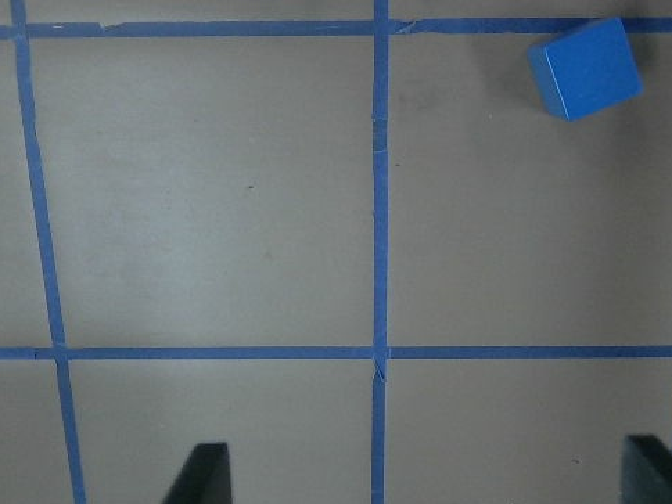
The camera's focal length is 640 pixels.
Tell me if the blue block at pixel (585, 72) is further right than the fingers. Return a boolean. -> true
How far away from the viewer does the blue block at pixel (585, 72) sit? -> 39.2 centimeters
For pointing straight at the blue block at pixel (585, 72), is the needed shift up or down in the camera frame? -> up
